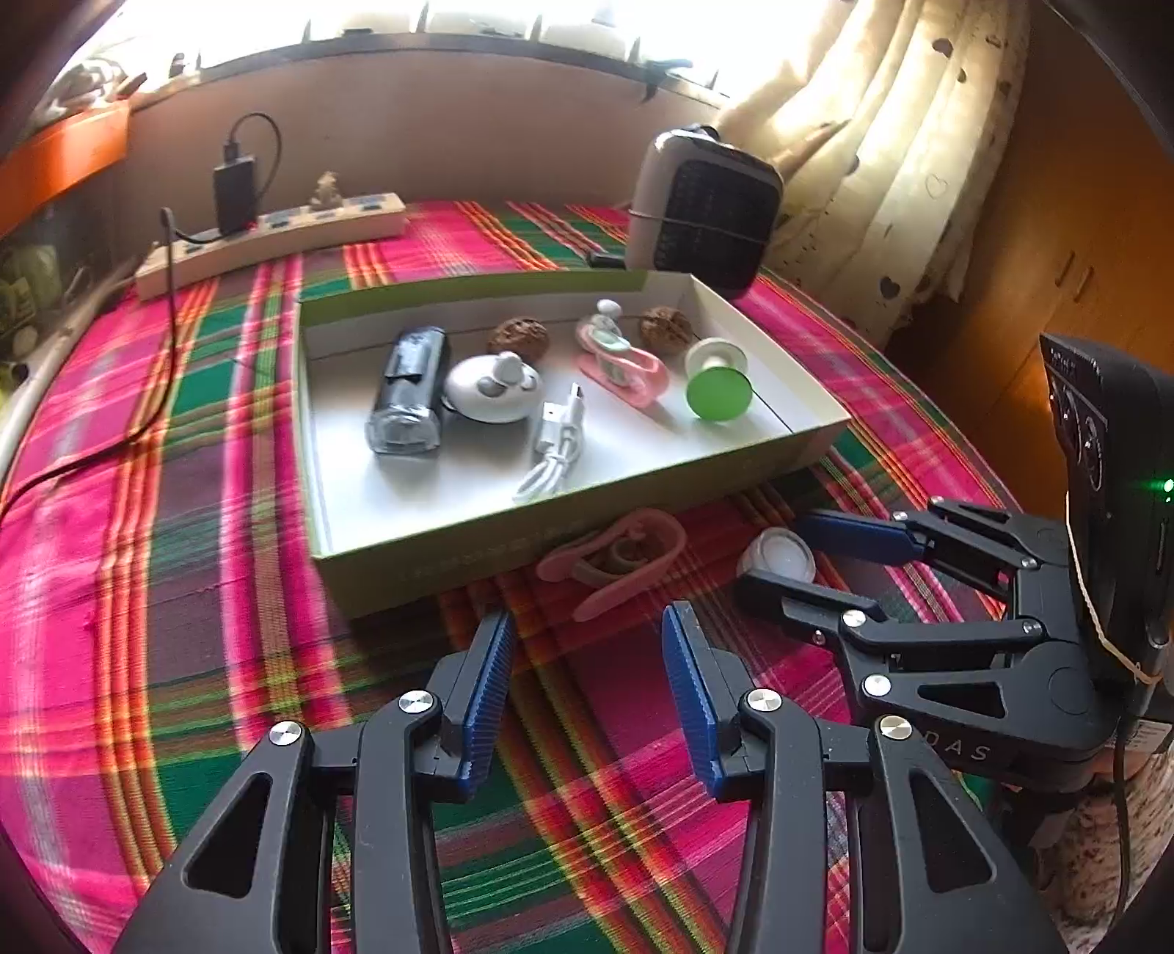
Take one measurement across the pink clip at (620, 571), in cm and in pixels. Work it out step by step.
Actual size ≈ 2.3 cm
Opposite edges: (601, 533), (633, 596)
Size in pixels = √((633 − 601)² + (596 − 533)²) = 71 px
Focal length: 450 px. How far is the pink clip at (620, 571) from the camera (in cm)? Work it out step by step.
Depth = focal length × actual size ÷ size in pixels = 450 × 2.3 ÷ 71 = 14.6 cm
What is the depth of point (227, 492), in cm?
13.7
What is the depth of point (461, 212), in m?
0.39
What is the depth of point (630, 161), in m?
0.50
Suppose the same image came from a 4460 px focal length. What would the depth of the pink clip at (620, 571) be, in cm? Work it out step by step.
Depth = focal length × actual size ÷ size in pixels = 4460 × 2.3 ÷ 71 = 144.5 cm
